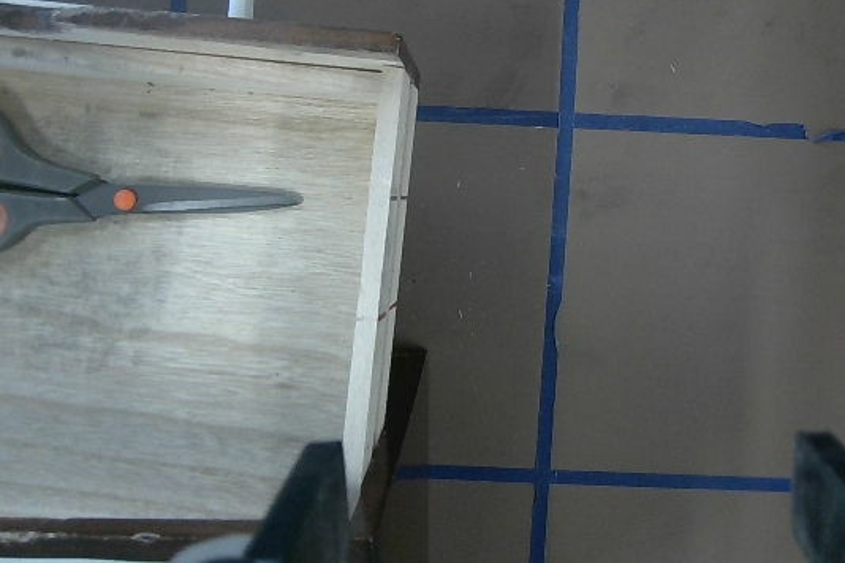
<question>What left-right and up-down translation of the end effector aligns it with the scissors near column 43, row 192, leaving depth alone, in inches? No need to be exact.</question>
<answer>left 9, up 1</answer>
<question>depth from camera for the scissors near column 43, row 192
(Unit: inches) No need to be exact. Leave out the unit.</question>
<answer>14</answer>
